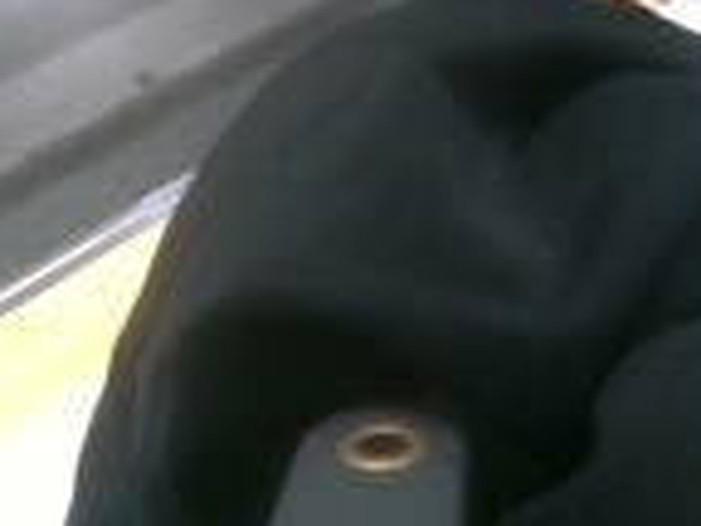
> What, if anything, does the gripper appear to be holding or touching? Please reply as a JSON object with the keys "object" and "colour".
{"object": "fabric", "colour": "black"}
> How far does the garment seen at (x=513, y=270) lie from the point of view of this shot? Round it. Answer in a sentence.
The garment seen at (x=513, y=270) sits about 8 centimeters away.
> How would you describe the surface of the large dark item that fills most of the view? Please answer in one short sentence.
It is plain and soft-looking, with smooth folds and creases.
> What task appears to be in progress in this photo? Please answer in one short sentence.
The gripper appears to be handling a piece of dark fabric.
